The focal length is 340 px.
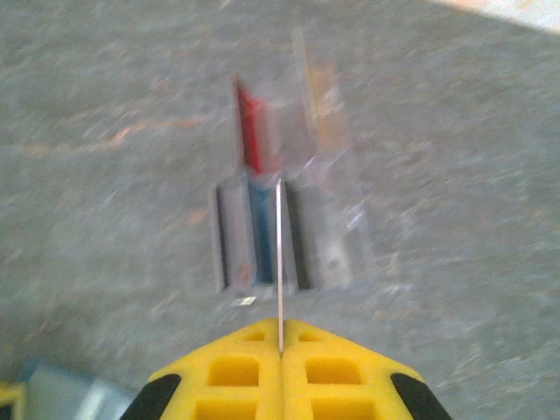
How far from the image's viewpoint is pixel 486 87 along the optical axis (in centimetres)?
40.7

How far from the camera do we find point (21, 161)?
319mm

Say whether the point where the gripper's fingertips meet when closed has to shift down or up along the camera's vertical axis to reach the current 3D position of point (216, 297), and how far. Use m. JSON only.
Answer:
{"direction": "down", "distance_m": 0.046}

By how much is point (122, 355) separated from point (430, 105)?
0.402m

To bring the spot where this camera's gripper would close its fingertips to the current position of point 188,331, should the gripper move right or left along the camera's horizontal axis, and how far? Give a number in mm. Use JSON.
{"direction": "left", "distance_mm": 83}

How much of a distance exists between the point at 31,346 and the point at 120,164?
17.1cm

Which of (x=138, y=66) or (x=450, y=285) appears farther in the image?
(x=138, y=66)

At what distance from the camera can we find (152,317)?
0.972ft

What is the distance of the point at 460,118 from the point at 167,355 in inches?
15.43

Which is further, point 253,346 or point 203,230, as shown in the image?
point 203,230

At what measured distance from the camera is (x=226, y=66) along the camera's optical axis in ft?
1.217

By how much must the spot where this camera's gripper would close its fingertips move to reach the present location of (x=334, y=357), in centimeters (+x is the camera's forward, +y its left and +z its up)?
(-2.2, -1.0, 0.4)

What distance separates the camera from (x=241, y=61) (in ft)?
1.231

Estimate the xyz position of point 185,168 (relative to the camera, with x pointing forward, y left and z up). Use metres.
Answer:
(0.336, 0.096, 0.038)

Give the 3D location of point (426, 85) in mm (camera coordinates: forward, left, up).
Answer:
(397, -167, 142)

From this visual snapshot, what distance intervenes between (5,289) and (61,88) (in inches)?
7.77

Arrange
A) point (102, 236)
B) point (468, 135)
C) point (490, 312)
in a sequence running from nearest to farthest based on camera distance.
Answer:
point (102, 236) < point (490, 312) < point (468, 135)

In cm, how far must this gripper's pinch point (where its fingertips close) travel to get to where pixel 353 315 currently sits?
24.2

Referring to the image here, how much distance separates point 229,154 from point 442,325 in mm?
265

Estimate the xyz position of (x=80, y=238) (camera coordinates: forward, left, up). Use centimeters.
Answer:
(30.7, 18.4, -2.8)

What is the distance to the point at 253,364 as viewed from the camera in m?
0.071

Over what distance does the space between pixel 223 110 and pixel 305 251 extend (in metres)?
0.169

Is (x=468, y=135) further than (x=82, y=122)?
Yes

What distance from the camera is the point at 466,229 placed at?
0.354 meters

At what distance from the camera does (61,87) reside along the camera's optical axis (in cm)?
34.2

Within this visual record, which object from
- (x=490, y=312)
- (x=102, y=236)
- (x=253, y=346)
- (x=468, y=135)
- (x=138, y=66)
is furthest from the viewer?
(x=468, y=135)

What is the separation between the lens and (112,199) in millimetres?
319
